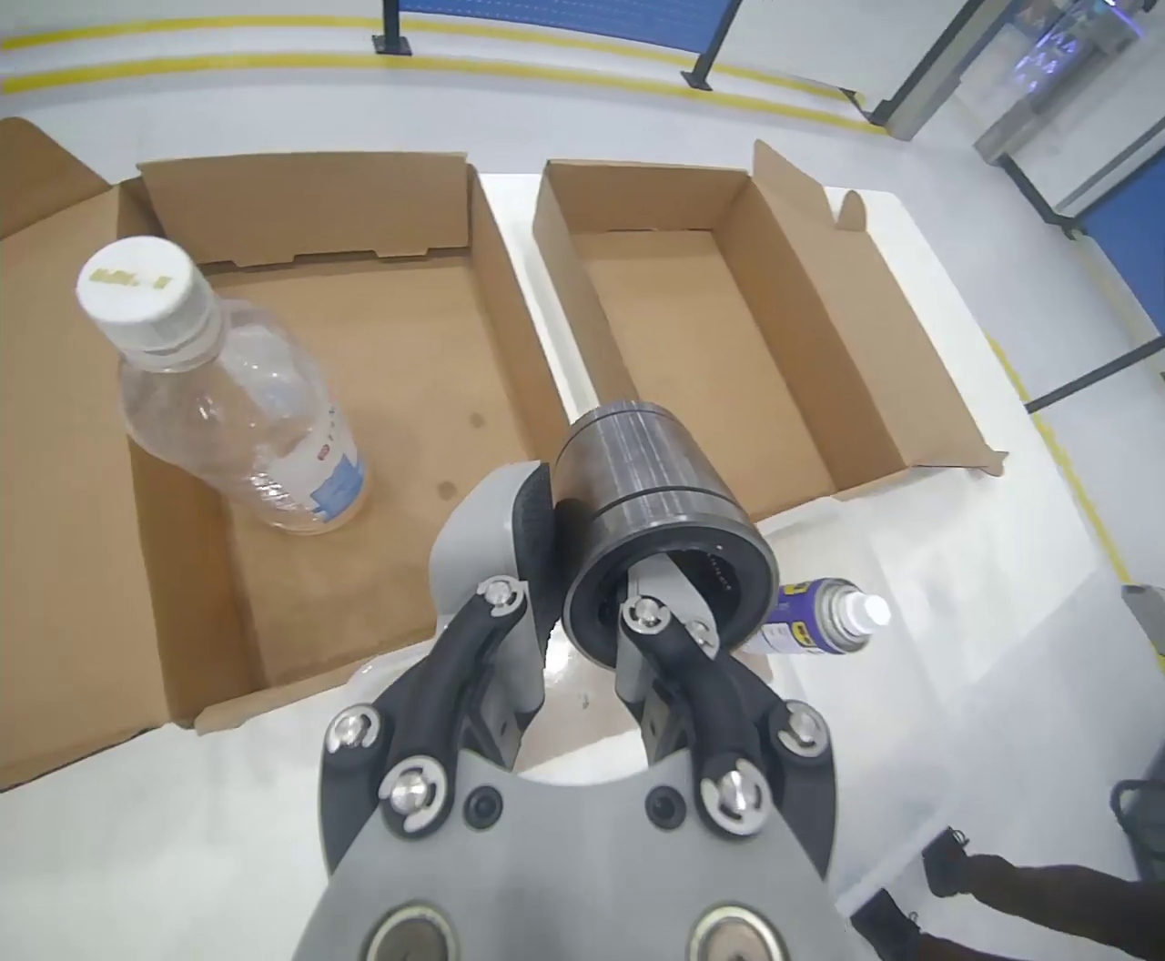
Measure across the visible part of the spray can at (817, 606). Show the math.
Actual size ≈ 4.2 cm
Opposite edges: (817, 579), (817, 653)
Size in the image = 653 - 579 = 74 px
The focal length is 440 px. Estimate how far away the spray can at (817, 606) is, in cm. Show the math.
Depth = focal length × actual size / size in the image = 440 × 4.2 / 74 = 25.0 cm
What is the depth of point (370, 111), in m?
1.44
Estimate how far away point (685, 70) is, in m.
2.00
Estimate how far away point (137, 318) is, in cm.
10.6
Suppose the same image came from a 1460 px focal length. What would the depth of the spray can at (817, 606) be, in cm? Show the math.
Depth = focal length × actual size / size in the image = 1460 × 4.2 / 74 = 82.9 cm
